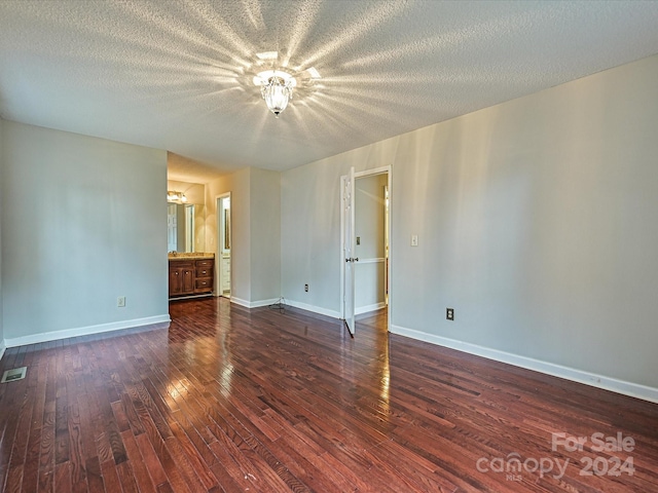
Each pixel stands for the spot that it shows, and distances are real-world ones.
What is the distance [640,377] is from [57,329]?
5.49m

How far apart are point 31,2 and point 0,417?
8.02ft

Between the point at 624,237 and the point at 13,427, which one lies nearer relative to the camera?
the point at 13,427

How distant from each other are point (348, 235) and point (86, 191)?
323 centimetres

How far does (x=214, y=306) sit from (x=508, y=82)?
5.05 meters

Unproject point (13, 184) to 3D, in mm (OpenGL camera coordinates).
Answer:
(-3347, 661, -3297)

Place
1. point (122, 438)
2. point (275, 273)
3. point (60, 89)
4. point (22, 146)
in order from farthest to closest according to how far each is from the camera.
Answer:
point (275, 273) → point (22, 146) → point (60, 89) → point (122, 438)

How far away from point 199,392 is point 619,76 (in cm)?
384

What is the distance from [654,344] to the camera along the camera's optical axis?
2.15 metres

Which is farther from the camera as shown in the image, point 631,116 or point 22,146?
point 22,146

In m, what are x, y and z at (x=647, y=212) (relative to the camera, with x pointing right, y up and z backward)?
(2.21, 0.24, -2.16)

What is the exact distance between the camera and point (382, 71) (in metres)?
2.28

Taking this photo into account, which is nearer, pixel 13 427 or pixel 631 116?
pixel 13 427

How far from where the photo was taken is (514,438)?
1783 millimetres

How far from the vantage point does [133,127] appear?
3412mm

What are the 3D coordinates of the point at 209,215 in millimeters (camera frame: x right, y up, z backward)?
(-2516, 659, -6520)

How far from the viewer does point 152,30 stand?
1825mm

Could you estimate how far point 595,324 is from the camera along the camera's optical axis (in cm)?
238

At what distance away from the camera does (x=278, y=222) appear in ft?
18.3

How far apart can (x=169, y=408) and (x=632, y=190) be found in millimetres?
3571

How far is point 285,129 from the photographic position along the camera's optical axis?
11.5 feet

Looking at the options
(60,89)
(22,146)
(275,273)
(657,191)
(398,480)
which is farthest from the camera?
(275,273)

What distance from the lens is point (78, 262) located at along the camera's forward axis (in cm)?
369
